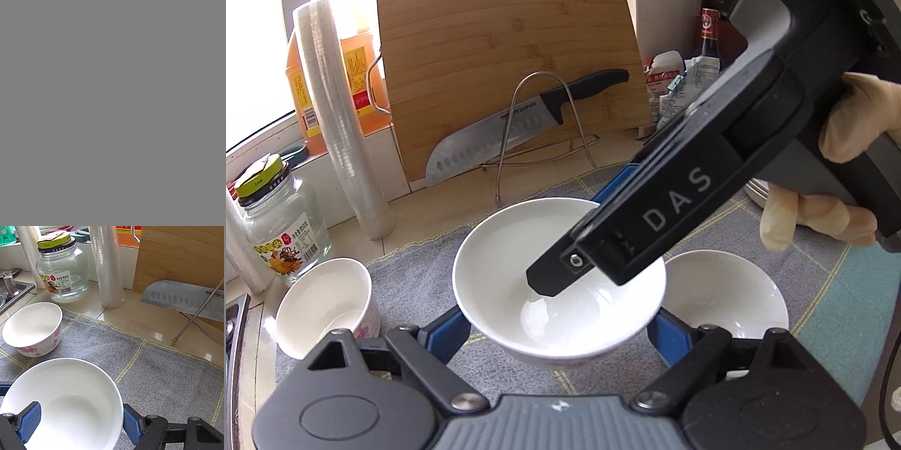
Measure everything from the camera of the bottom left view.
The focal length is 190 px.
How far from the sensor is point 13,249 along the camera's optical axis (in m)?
0.560

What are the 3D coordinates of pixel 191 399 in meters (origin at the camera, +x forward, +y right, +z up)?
(0.247, 0.115, -0.081)

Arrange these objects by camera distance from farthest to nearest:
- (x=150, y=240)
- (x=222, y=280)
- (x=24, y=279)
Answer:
(x=24, y=279), (x=150, y=240), (x=222, y=280)

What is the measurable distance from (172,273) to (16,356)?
0.307 metres

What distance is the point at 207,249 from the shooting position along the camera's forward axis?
23.9cm

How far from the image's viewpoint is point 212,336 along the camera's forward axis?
0.326m

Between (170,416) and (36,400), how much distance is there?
17.4 cm

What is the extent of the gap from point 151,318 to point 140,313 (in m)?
0.026

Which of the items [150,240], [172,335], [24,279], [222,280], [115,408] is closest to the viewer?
[115,408]

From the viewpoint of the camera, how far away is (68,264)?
1.229 ft

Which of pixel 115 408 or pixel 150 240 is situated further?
pixel 150 240

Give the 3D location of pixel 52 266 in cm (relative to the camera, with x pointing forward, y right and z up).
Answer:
(37.0, -11.7, 15.1)

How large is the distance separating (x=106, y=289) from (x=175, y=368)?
0.661 ft

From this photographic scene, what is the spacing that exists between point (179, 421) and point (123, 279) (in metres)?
0.324

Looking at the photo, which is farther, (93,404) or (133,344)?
(133,344)

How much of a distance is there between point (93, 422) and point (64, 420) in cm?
2.5

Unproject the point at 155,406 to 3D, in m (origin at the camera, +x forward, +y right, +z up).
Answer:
(0.246, 0.061, -0.089)

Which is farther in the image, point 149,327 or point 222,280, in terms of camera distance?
point 149,327

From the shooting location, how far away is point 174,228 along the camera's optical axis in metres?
0.257

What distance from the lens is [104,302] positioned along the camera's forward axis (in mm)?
400

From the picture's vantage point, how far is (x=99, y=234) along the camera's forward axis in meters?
0.296

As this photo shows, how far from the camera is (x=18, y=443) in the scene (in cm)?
5.8

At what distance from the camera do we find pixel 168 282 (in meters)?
0.289
